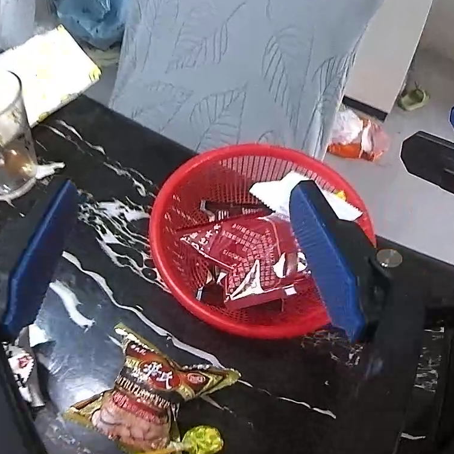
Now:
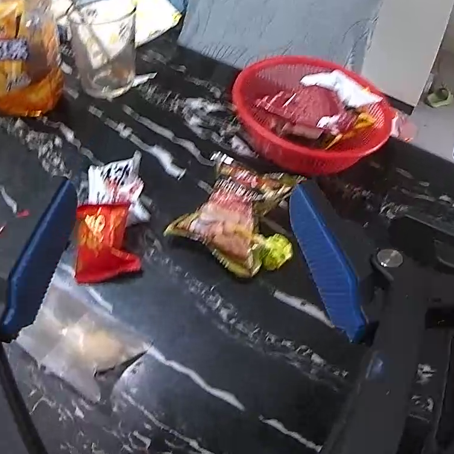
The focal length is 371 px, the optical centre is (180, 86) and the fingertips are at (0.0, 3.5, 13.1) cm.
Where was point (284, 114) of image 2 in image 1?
[220, 261]
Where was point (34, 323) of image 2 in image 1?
out of view
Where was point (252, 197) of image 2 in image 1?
[165, 403]
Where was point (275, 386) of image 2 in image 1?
out of view
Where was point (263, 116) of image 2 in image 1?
[190, 265]
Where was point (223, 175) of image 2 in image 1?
[128, 368]
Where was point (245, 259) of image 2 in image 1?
out of view
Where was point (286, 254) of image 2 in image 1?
[215, 449]
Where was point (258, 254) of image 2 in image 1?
[179, 452]
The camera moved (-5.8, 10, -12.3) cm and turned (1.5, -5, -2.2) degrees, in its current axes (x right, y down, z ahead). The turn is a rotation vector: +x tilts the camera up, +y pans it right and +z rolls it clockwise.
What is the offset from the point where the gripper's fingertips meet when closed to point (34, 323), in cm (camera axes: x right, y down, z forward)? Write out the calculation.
Match in image 1: out of view, so can't triangulate
Depth: about 22.3 cm
Right of the camera: about -11.0 cm
Down from the camera: about 17.9 cm
From the fingertips = (right, down, depth) - fingertips = (-11.0, 17.9, 22.3) - (0.0, 3.5, 13.1) = (-11.0, 14.4, 9.2) cm
Between the fingers? no
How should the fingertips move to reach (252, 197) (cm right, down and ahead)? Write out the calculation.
Match in image 1: (165, 403)
Lens distortion: too large to triangulate
Depth: about 27.4 cm
Right of the camera: about 5.6 cm
Down from the camera: about 8.5 cm
From the fingertips = (right, down, depth) - fingertips = (5.6, 8.5, 27.4) - (0.0, 3.5, 13.1) = (5.6, 5.0, 14.3) cm
Between the fingers? no
